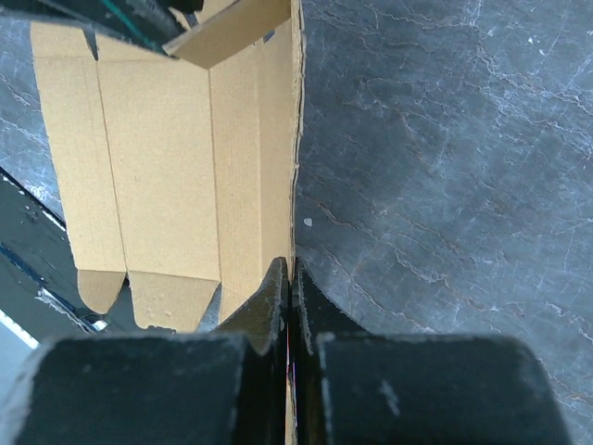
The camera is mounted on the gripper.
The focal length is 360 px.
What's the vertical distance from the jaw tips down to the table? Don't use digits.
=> fourteen centimetres
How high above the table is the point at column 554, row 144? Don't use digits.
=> zero centimetres
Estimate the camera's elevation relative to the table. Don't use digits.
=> twenty-eight centimetres
